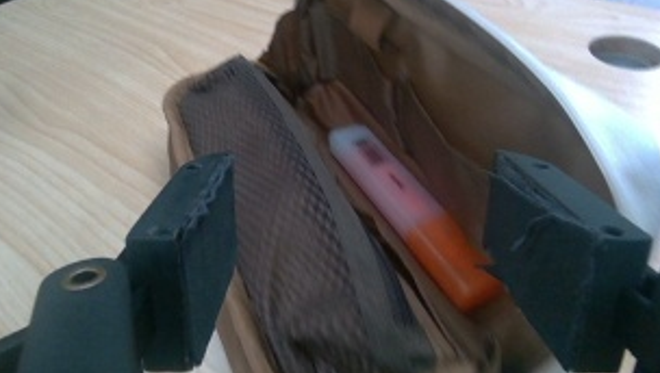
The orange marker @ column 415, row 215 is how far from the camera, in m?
0.22
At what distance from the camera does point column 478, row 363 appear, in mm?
174
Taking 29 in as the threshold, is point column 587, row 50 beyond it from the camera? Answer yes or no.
no
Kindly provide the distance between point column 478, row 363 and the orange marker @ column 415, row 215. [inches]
3
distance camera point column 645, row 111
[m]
0.29
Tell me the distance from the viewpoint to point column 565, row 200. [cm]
8
